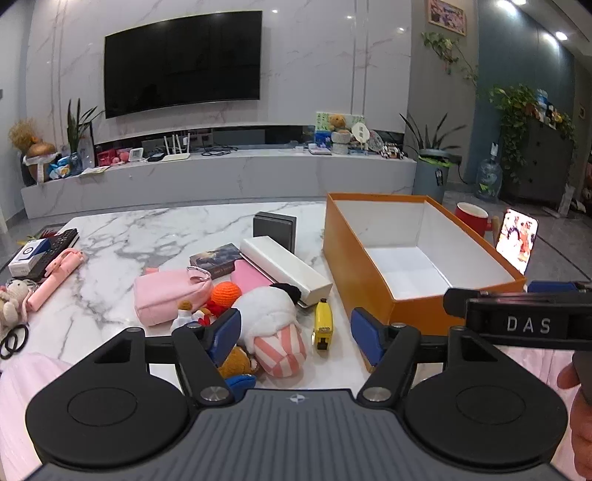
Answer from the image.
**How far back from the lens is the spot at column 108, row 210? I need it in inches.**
Approx. 69.1 in

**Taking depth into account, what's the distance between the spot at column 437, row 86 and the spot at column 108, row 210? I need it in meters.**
Approx. 2.846 m

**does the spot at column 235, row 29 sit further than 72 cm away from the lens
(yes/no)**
Yes

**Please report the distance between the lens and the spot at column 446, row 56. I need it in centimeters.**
Approx. 165.8 cm

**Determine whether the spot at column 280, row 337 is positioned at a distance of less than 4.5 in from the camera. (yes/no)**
No

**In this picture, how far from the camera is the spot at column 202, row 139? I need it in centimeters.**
Approx. 188.2 cm

